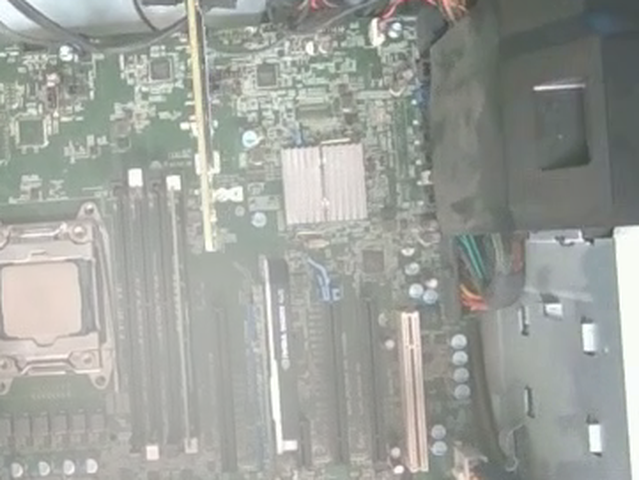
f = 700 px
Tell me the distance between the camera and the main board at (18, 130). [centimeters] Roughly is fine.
Its depth is about 37 centimeters.
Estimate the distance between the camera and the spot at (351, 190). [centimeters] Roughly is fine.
It's 38 centimeters away.
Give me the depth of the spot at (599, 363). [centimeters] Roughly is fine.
About 27 centimeters.
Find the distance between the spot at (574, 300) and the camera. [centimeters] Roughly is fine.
Around 29 centimeters.
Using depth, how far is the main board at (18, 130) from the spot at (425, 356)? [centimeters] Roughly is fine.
I'd say 26 centimeters.
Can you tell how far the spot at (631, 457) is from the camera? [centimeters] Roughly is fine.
Roughly 26 centimeters from the viewpoint.
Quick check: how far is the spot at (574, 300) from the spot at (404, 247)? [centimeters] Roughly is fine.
About 12 centimeters, straight-line.
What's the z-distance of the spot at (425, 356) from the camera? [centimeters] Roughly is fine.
Depth: 39 centimeters.
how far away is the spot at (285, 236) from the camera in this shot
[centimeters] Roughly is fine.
It's roughly 39 centimeters from the lens.
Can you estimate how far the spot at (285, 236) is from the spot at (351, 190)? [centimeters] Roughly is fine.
Estimated: 4 centimeters.
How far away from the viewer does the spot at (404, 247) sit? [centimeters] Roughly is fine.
That's 39 centimeters.
